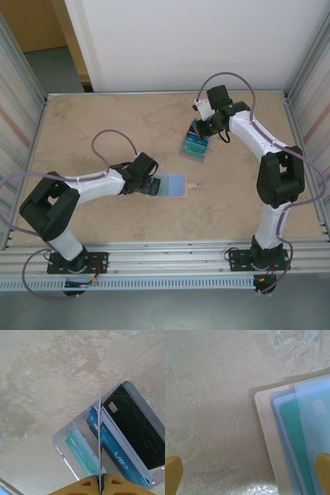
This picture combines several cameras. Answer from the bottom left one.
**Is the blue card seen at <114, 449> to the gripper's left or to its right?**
right

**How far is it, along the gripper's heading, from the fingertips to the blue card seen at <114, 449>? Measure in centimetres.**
7.2

